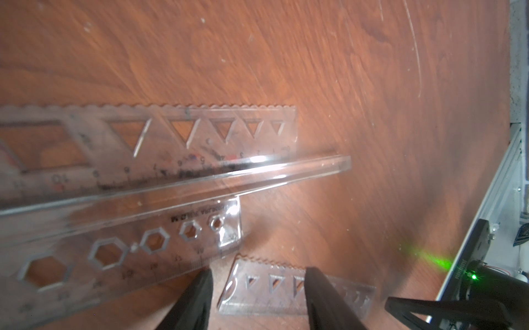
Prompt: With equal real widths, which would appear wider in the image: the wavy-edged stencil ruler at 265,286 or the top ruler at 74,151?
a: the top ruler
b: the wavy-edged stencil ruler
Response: a

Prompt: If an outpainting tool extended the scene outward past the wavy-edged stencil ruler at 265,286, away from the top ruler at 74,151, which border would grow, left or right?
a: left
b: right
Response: b

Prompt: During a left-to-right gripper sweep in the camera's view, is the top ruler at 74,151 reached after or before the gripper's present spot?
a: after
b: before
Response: b

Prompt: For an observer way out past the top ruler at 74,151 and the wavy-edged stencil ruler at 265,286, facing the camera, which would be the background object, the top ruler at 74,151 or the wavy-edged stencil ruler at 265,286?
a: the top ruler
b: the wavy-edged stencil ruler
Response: a

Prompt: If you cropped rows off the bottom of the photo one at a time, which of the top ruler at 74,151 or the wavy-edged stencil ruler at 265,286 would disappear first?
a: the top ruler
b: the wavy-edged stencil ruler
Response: b

